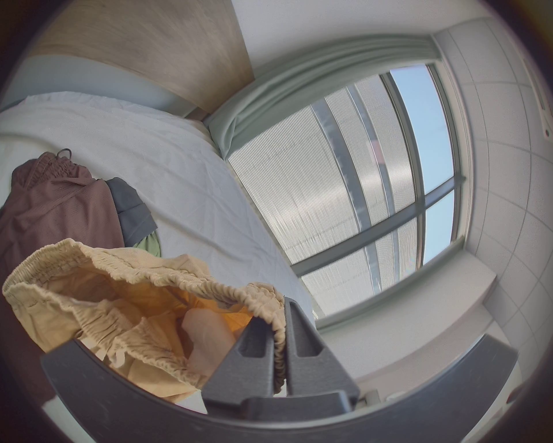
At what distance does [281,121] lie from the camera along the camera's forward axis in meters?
0.97

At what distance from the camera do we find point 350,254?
1413mm

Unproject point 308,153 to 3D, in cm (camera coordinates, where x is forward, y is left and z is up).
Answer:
(109.3, -25.2, 53.6)

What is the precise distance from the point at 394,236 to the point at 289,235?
1205 mm

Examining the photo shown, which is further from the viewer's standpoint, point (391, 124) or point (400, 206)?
point (400, 206)

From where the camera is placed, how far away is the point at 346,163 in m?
1.16

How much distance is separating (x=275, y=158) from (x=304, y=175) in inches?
10.61

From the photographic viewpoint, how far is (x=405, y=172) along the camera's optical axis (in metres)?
1.21

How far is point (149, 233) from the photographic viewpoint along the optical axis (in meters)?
0.26

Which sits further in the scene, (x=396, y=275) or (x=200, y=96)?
(x=396, y=275)

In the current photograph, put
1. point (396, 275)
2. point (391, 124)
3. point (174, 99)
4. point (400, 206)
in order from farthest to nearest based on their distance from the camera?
1. point (396, 275)
2. point (400, 206)
3. point (391, 124)
4. point (174, 99)

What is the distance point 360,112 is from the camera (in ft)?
3.16

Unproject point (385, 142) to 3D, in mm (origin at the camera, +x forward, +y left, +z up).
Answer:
(1082, -1010, 729)

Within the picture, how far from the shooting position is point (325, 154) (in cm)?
110.4

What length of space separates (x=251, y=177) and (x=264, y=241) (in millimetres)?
513

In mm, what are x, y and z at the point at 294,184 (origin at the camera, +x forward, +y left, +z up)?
(1199, -153, 311)

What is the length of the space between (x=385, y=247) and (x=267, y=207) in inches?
55.02

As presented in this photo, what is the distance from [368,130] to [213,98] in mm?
1217

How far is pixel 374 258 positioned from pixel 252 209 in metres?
1.44

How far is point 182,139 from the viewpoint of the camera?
1.866 feet

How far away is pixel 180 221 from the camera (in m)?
0.40

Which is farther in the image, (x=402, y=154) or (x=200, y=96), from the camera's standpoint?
(x=402, y=154)

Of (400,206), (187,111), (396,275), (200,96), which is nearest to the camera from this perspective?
(200,96)
